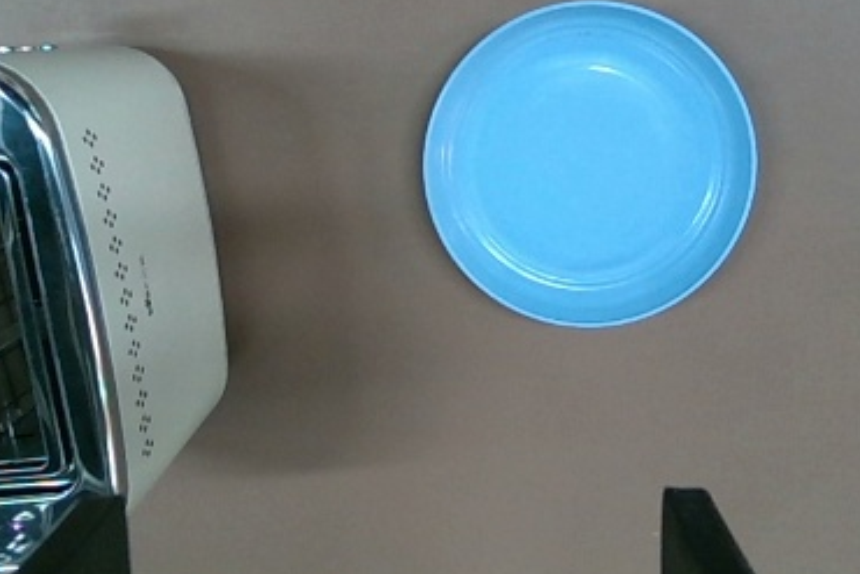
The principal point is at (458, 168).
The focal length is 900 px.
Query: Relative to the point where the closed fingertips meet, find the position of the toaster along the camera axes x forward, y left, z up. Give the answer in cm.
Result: (23.2, 17.4, 6.4)
